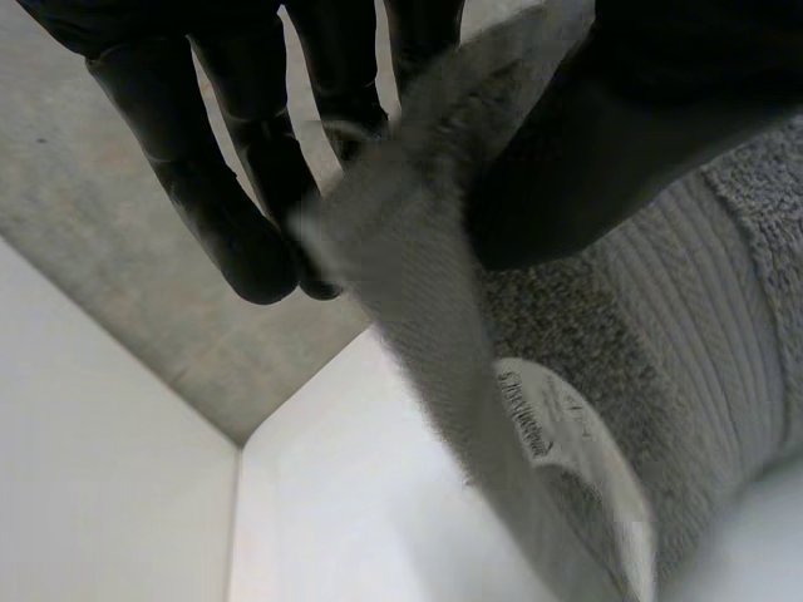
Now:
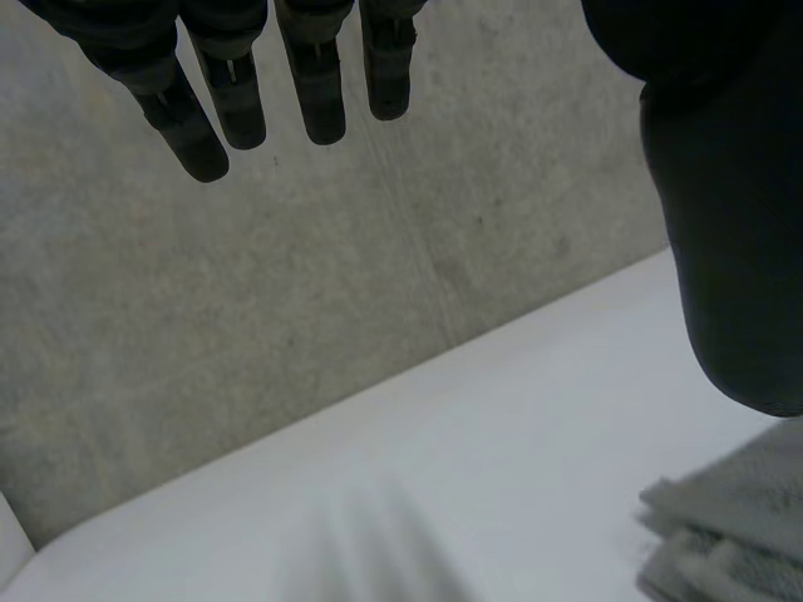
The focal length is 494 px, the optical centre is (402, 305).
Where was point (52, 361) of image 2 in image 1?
[193, 311]
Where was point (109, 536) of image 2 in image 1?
[293, 420]
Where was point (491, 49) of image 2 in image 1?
out of view
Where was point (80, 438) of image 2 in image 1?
[236, 362]
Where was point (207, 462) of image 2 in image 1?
[336, 353]
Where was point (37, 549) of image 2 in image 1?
[242, 446]
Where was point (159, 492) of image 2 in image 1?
[310, 384]
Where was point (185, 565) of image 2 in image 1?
[370, 411]
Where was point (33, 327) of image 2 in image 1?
[169, 290]
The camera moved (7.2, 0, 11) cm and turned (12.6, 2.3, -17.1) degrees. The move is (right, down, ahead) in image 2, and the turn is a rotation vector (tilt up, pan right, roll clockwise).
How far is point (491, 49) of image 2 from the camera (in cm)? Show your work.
In image 1: out of view, so can't triangulate
Estimated depth ≈ 68.8 cm
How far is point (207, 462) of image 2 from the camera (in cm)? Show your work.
In image 1: (336, 353)
Lens distortion: small
Without the rotation = (336, 353) rotated by (-12.6, -2.3, 17.1) degrees = (284, 440)
Parallax in x = 284 - 207 = 77 px
Pixels from centre = 284 - 402 = -118 px
Depth = (focal length * move right - pixels from centre * move ahead) / parallax = (494 * 7.2 - (-118) * 11) / 77 = (3556.8 - (-1298)) / 77 = 4854.8 / 77 = 63.0 cm
